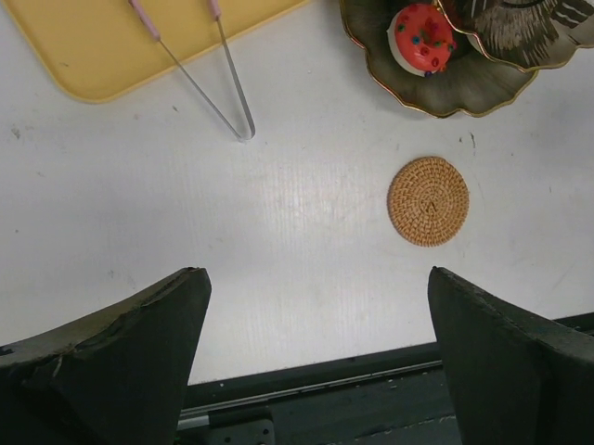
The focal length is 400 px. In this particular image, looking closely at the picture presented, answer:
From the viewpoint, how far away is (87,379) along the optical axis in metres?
0.08

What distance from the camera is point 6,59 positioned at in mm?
351

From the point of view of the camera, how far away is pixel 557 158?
47.2 centimetres

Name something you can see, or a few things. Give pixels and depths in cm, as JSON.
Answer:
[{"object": "tray", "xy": [97, 42], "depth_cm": 36.0}, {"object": "red cake", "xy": [422, 37], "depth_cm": 37.9}, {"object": "coaster", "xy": [428, 200], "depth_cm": 43.9}]

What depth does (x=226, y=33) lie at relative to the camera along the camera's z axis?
38.0 centimetres

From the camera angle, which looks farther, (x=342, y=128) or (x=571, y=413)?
(x=342, y=128)

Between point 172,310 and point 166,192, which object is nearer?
point 172,310

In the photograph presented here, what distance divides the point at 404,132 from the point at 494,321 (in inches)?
14.41

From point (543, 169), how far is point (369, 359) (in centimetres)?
30.9

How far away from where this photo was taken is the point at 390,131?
42.5 centimetres

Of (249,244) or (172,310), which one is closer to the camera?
(172,310)

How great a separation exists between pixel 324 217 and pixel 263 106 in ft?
0.42

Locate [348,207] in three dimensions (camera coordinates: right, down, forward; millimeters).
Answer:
(55, -16, 424)

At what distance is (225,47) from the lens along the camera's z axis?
0.37 meters

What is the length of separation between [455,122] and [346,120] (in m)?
0.13

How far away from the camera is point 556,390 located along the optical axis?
2.57 inches

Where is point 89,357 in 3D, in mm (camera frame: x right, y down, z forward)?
(-39, 25, 77)

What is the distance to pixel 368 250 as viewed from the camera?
434 millimetres
